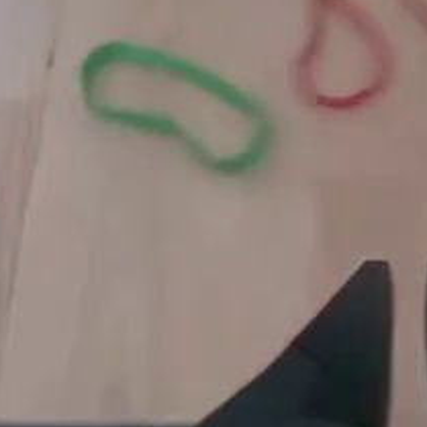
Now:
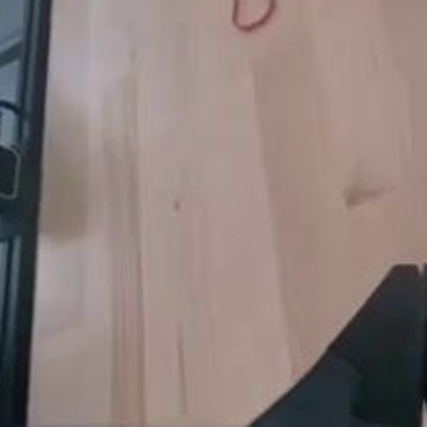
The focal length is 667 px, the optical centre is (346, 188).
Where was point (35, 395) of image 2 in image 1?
out of view
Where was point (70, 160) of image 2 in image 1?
out of view
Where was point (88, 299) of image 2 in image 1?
out of view
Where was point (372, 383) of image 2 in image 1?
on the gripper
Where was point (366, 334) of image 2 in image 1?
on the gripper
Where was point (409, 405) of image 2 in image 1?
on the gripper
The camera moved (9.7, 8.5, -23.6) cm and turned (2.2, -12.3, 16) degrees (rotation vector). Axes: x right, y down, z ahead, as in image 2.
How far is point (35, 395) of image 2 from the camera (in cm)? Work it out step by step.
Match in image 1: out of view, so can't triangulate
Depth by eye ~ 40.6 cm
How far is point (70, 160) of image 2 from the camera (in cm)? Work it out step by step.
Match in image 1: out of view, so can't triangulate
Depth by eye ~ 47.9 cm
